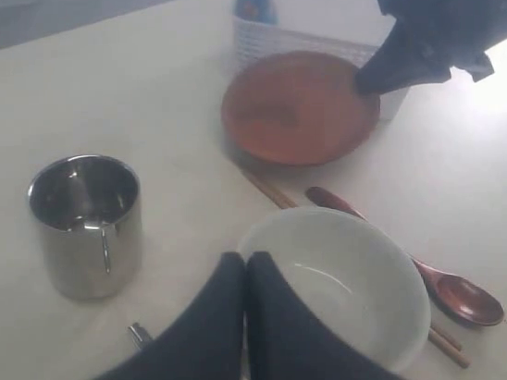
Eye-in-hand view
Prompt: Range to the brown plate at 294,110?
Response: 45.8 centimetres

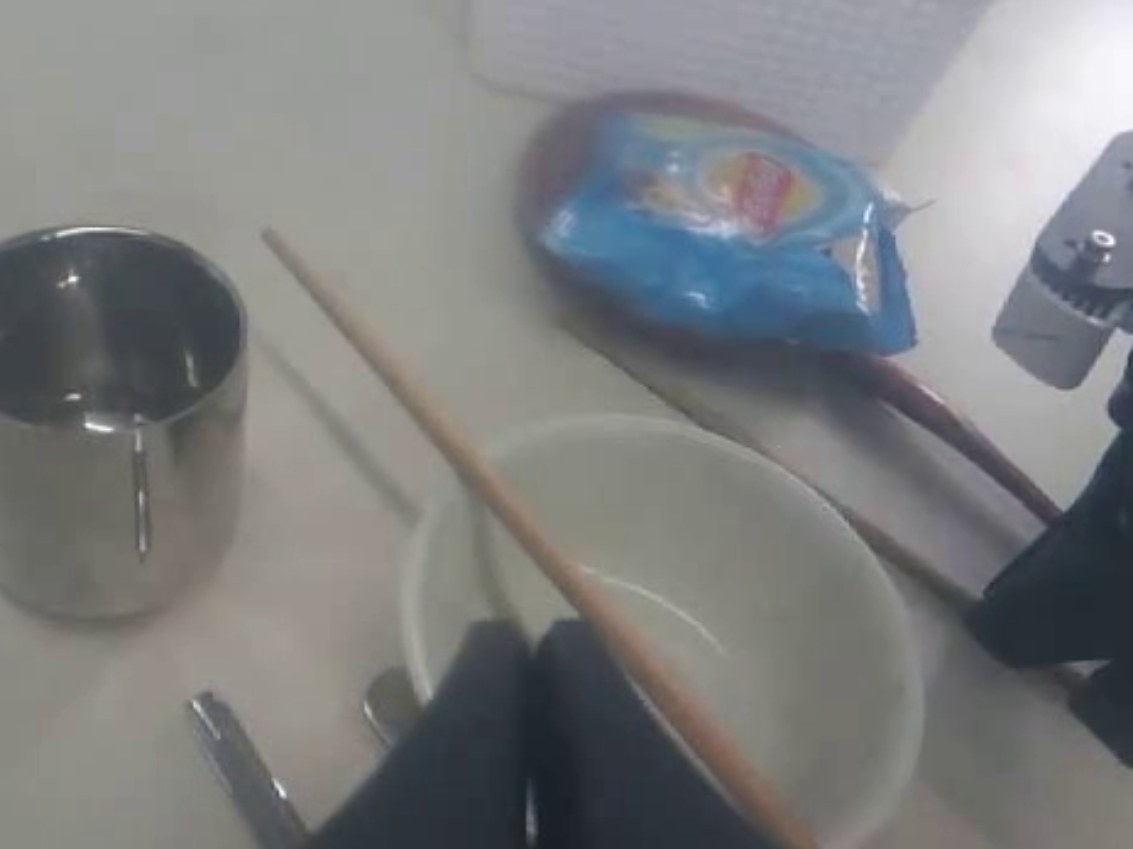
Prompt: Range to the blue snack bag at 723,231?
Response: 42.6 centimetres

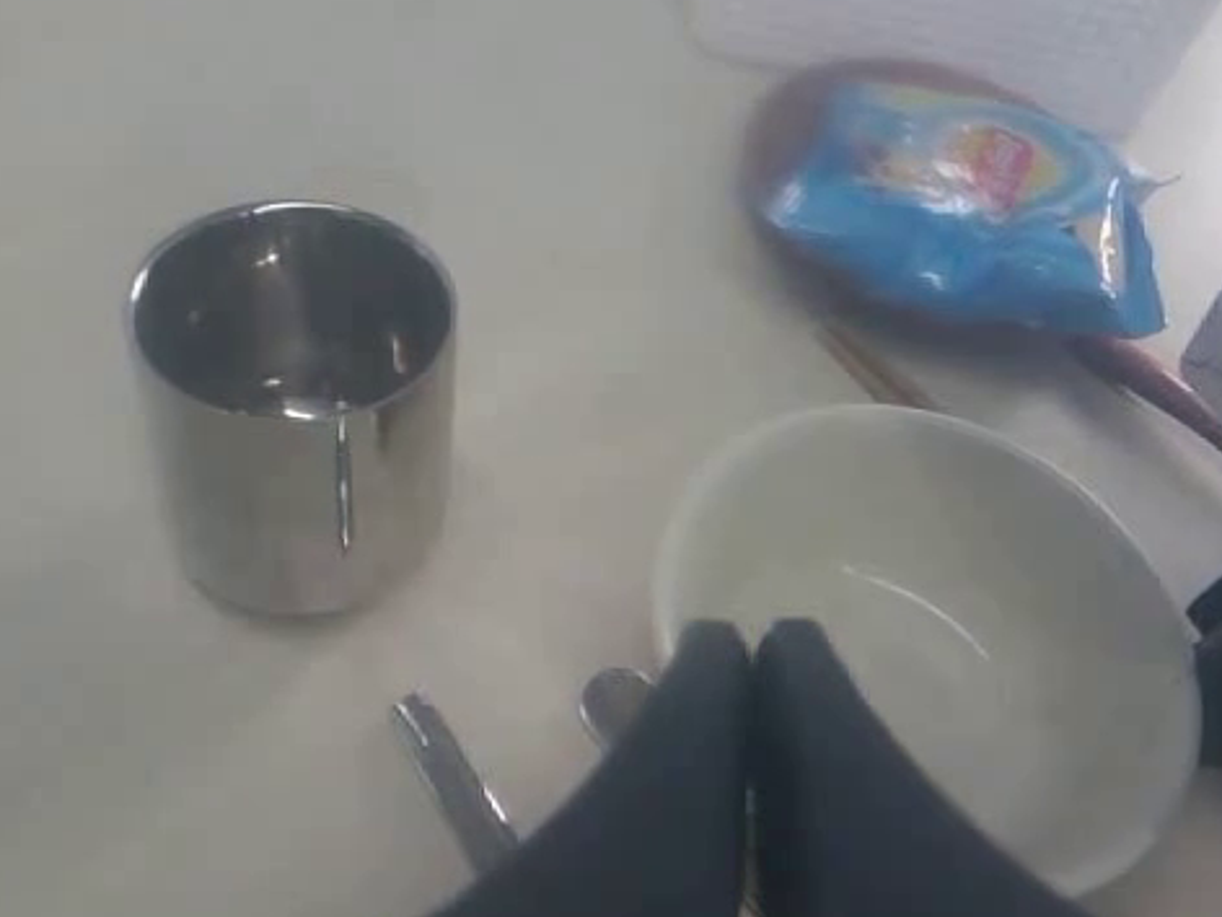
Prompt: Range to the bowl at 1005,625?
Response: 36.3 centimetres

